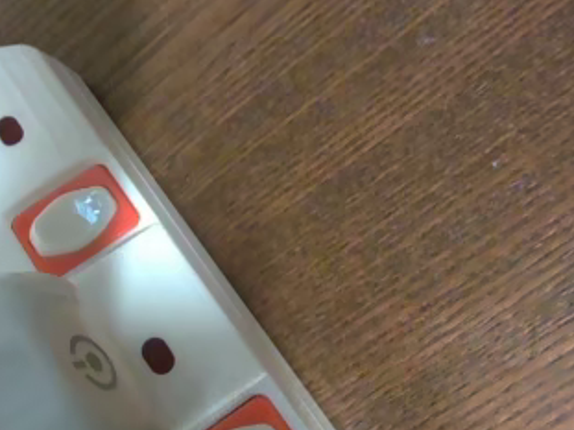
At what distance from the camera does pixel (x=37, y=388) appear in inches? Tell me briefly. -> It's roughly 3.1 inches from the lens.
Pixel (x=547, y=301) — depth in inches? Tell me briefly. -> 4.6 inches, roughly.
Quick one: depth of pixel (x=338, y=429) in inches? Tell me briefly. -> Somewhere near 4.8 inches.
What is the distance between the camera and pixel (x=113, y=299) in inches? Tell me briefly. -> Roughly 4.3 inches.
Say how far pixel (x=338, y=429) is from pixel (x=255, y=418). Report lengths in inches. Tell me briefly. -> They're about 0.9 inches apart.
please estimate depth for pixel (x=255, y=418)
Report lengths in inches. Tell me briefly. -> I'd estimate 4.1 inches.
